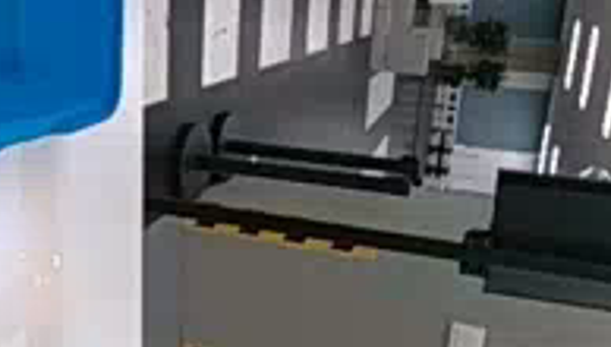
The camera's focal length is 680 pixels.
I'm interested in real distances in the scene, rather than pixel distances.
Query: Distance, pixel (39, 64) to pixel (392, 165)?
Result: Looks like 2.36 m.
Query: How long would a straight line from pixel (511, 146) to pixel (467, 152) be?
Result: Roughly 0.76 m.
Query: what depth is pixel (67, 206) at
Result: 0.60 m, roughly.
